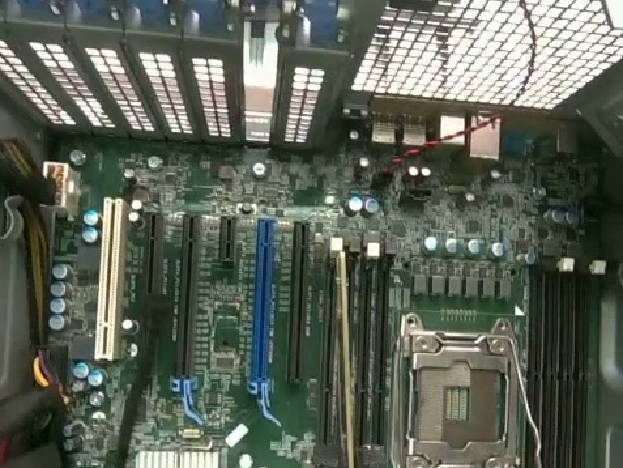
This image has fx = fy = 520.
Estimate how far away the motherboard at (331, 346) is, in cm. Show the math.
Actual span ≈ 26.5 cm
Endpoints: (66, 351), (527, 344)
Span in the image = √((527 - 66)² + (351 - 344)²) = 461 px
Depth = focal length · actual span / span in the image = 520 · 26.5 / 461 = 29.9 cm
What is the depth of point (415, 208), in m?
0.307
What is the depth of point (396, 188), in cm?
30.6
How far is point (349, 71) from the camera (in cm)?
24.4
